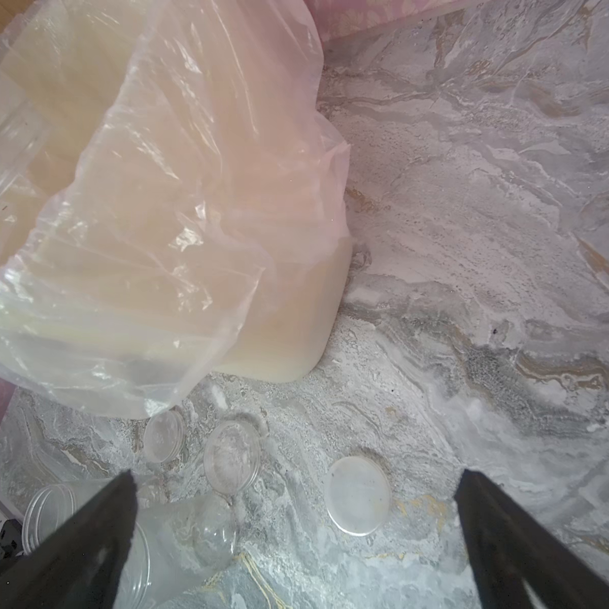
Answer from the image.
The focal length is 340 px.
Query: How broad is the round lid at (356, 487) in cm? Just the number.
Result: 5.6
